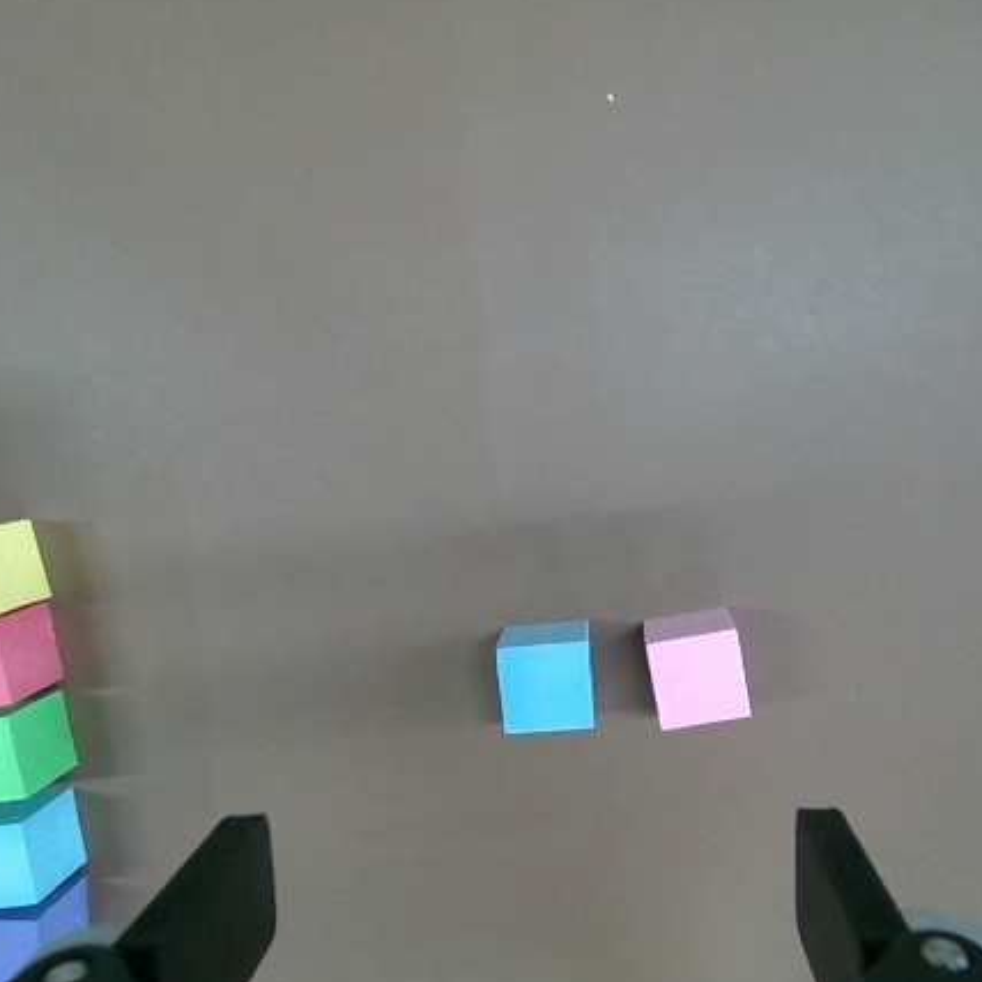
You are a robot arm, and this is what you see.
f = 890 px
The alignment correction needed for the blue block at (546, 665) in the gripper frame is 17 mm left and 97 mm down.
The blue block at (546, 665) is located 428 mm from the end effector's fingertips.
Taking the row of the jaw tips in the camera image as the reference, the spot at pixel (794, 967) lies below it.
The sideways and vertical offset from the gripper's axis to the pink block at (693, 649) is 79 mm right and 85 mm down.
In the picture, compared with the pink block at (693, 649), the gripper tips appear lower.
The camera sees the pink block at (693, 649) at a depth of 583 mm.
